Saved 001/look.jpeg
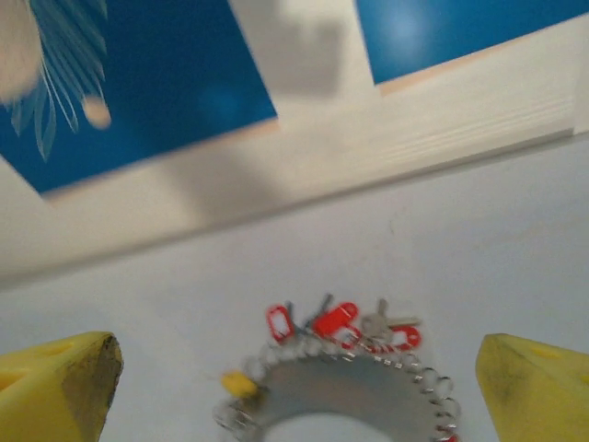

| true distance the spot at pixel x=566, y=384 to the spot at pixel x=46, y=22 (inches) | 22 |
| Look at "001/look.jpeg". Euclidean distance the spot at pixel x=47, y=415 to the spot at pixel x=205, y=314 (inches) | 15 |
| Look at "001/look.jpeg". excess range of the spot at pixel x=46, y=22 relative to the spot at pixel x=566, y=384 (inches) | 14 |
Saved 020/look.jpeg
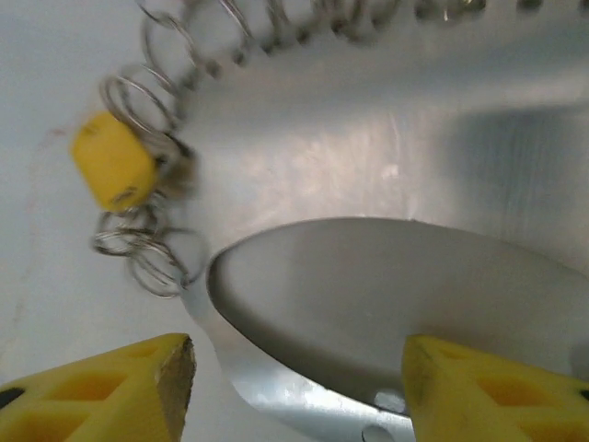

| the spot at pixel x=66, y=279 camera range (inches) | 6 |
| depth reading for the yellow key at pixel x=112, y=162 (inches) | 4 |
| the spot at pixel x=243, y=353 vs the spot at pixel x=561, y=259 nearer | spot at pixel x=561, y=259 |
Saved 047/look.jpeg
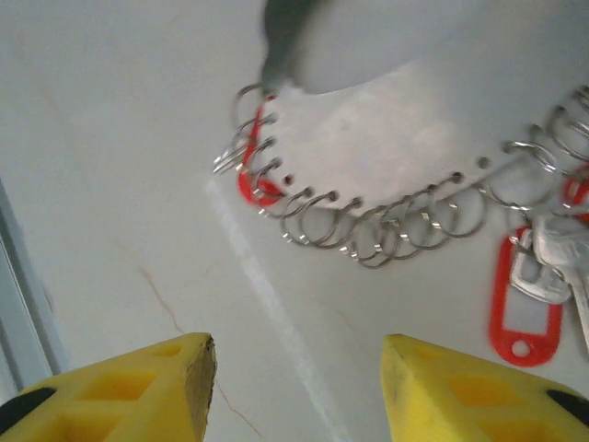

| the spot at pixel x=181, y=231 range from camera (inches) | 7 |
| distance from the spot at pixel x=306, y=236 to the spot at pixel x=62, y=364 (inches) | 6 |
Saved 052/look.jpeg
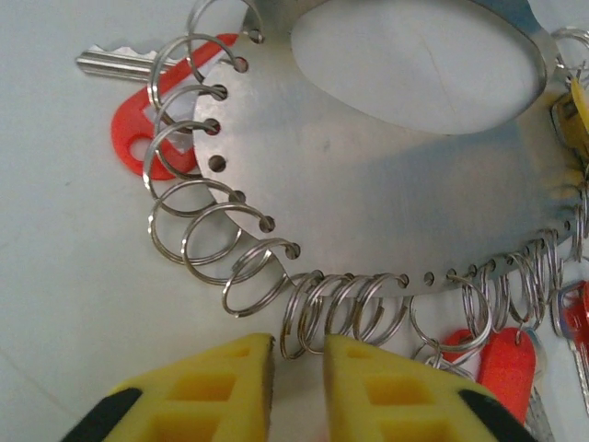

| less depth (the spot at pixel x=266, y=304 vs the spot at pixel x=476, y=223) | spot at pixel x=266, y=304 |
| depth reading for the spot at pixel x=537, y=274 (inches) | 5 |
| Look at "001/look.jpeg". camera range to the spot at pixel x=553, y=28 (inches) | 15 |
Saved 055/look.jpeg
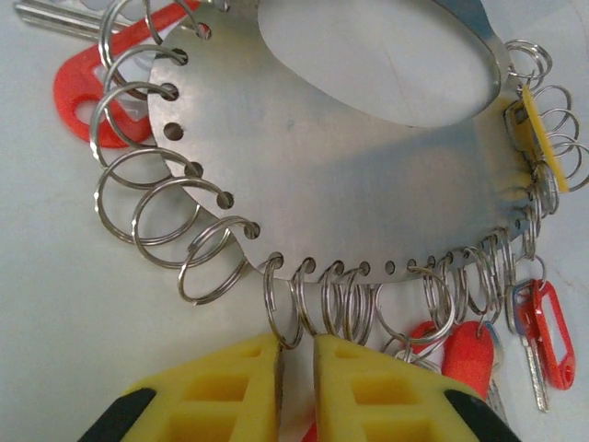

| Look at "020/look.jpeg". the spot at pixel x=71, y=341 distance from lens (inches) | 7 |
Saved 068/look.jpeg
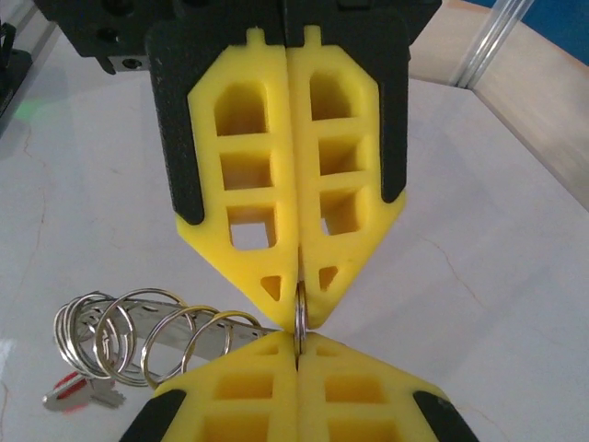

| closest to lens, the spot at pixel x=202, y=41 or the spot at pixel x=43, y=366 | spot at pixel x=202, y=41 |
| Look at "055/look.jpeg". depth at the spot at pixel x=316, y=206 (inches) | 4 |
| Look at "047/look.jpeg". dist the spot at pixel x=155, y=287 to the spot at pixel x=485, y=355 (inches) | 6 |
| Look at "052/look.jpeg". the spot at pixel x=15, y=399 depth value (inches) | 3 |
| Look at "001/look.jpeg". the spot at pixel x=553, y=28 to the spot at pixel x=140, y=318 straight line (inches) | 23 |
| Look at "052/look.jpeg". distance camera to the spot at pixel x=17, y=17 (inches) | 3 |
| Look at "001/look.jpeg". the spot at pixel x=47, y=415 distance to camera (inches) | 3 |
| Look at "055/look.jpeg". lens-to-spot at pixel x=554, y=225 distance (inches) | 7 |
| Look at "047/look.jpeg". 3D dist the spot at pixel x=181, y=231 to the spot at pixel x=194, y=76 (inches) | 3 |
